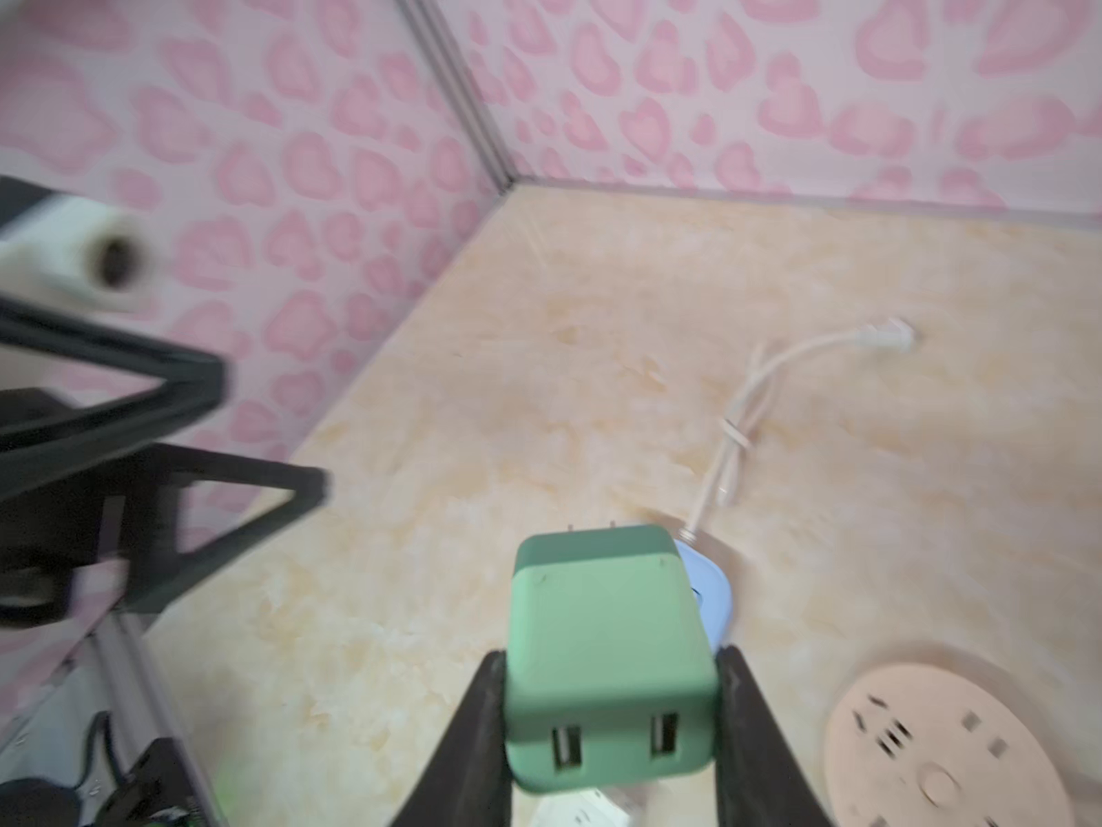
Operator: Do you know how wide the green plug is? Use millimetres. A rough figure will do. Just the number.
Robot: 37
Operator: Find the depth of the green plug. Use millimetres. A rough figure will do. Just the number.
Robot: 79
